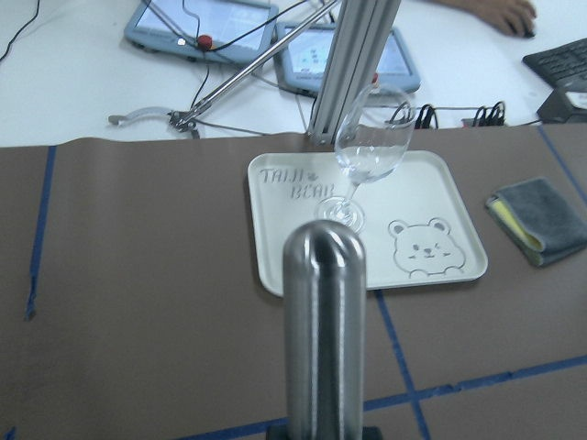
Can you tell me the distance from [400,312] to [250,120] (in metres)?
0.47

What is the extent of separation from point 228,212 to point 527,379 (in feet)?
1.41

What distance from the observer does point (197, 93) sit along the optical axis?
2.746 feet

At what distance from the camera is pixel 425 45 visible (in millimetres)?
1084

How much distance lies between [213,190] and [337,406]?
529 millimetres

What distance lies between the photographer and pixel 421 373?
491 millimetres

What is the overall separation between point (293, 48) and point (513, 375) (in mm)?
744

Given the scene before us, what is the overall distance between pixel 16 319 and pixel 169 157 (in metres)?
0.28

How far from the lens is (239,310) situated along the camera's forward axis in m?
0.52

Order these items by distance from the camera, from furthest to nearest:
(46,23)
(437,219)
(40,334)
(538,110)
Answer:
(538,110), (46,23), (437,219), (40,334)

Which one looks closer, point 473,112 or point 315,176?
point 315,176

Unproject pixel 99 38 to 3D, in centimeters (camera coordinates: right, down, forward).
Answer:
(-40.5, -38.2, 88.5)

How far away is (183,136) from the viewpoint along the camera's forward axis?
766 mm

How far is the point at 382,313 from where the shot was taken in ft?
1.73

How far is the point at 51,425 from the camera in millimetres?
405

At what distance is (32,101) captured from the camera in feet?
2.46

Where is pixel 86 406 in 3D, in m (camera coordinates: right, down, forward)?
(-0.206, 0.183, 0.422)

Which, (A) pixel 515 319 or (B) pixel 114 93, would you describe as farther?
(B) pixel 114 93

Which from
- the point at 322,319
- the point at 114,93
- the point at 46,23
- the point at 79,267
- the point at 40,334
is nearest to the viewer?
the point at 322,319

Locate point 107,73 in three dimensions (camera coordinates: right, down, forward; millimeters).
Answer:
(-361, -289, 826)

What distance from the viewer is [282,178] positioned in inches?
24.49

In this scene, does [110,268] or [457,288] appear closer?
[110,268]

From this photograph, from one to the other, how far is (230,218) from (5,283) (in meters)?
0.27
